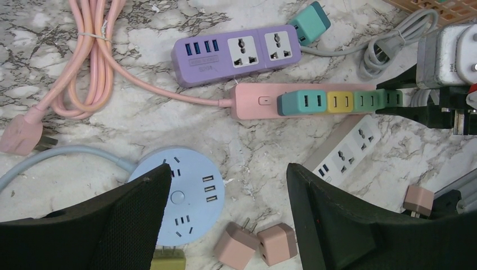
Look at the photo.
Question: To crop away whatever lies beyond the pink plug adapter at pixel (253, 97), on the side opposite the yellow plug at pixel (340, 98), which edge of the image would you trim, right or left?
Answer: Left.

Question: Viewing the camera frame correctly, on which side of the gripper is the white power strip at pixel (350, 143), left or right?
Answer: Right.

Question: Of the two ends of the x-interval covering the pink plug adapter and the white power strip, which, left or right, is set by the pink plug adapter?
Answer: Left.

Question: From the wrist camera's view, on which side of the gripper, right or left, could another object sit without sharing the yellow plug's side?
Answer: Left.

